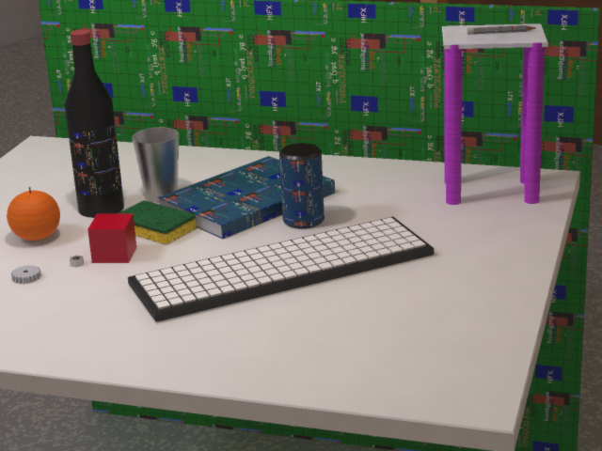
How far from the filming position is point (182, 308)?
5.789ft

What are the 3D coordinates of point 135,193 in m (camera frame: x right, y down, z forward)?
(-0.280, -0.055, 2.178)

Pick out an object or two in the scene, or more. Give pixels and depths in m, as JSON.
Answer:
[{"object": "can", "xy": [302, 185], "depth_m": 1.979}, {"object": "sponge", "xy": [160, 222], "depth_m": 2.002}]

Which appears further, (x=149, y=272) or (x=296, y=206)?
(x=296, y=206)

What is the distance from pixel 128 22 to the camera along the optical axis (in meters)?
2.437

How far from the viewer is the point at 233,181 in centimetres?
214.1

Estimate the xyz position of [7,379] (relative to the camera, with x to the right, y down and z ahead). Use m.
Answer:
(-0.381, 0.199, 1.661)

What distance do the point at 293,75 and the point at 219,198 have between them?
1.329 feet

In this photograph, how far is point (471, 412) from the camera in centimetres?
151.9

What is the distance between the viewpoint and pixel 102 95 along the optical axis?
79.79 inches

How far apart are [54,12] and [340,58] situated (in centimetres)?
57.3

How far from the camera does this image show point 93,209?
208.4cm

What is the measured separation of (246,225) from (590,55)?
0.682 m

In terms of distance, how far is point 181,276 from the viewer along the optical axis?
1844 mm

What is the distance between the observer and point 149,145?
208.1 cm

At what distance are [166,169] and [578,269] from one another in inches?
31.72

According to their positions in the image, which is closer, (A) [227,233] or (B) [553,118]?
(A) [227,233]

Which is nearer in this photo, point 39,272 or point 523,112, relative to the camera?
point 39,272
